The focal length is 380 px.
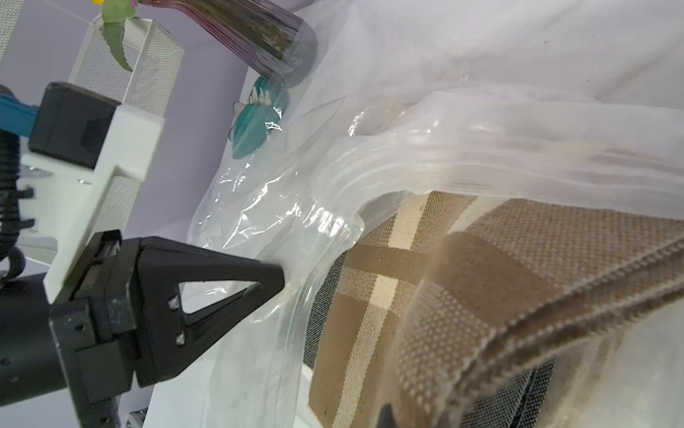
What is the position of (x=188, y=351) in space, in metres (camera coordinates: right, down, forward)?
(-0.089, 0.077, 0.253)

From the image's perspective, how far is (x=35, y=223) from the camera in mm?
229

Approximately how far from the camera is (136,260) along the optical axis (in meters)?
0.242

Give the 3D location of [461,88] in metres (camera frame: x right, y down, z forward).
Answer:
(0.125, -0.121, 0.380)

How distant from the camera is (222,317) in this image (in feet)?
0.863

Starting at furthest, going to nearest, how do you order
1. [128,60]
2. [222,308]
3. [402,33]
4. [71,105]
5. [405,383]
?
1. [128,60]
2. [402,33]
3. [222,308]
4. [71,105]
5. [405,383]

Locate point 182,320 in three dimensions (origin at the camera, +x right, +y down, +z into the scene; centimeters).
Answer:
(-9.3, 6.0, 25.6)

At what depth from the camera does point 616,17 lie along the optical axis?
0.279m

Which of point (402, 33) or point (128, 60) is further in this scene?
point (128, 60)

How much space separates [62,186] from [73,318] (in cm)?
6.6

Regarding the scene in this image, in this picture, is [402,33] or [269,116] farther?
[269,116]

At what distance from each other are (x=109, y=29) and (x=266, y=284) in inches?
15.98

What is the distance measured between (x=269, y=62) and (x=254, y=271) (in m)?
0.401

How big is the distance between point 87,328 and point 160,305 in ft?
0.132

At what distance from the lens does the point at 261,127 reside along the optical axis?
26.12 inches

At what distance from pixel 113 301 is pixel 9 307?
0.190 feet

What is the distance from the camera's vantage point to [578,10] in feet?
0.997

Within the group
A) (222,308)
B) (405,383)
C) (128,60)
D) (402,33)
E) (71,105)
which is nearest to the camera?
(405,383)

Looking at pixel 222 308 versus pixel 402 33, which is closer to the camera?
pixel 222 308

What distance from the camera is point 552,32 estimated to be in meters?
0.317

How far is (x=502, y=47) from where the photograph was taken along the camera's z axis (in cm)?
35.4

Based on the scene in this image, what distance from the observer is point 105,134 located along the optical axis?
220 mm

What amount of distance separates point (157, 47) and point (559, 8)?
517 millimetres
